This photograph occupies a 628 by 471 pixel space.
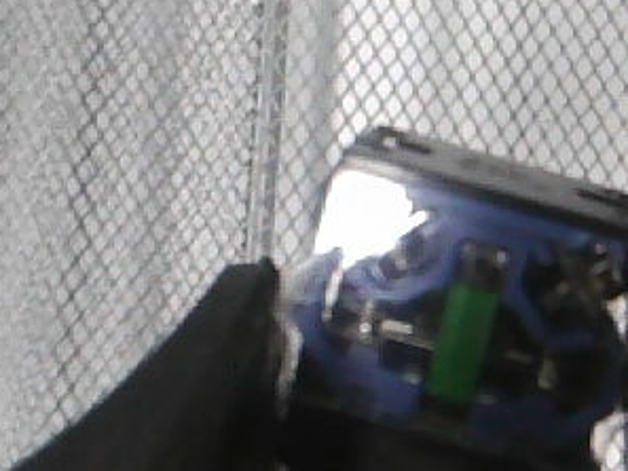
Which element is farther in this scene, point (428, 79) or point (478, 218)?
point (428, 79)

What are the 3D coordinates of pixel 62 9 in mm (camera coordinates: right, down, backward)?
(-63, -57, -268)

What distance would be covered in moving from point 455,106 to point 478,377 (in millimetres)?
158

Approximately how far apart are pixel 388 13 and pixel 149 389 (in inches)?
7.11

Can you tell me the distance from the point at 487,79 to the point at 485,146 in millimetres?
17

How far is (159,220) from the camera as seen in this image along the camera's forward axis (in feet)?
0.888

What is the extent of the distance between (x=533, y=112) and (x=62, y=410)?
0.138m

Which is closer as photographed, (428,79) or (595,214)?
(595,214)

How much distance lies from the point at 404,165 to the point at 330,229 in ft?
0.034

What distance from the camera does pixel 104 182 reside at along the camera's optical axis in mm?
269

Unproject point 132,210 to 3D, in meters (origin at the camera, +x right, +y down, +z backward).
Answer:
(-0.045, -0.007, -0.270)

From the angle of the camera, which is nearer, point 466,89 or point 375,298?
point 375,298

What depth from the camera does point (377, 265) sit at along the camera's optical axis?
4.26 inches

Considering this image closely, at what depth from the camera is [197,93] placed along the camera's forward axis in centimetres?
26.8

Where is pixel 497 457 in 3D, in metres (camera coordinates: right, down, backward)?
(0.018, 0.022, -0.104)

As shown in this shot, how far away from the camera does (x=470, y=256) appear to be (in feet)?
0.347

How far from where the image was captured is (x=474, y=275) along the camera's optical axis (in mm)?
106

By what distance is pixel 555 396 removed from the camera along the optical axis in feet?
0.344

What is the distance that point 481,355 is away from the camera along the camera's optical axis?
0.105m

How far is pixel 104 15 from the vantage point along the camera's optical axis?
268 mm
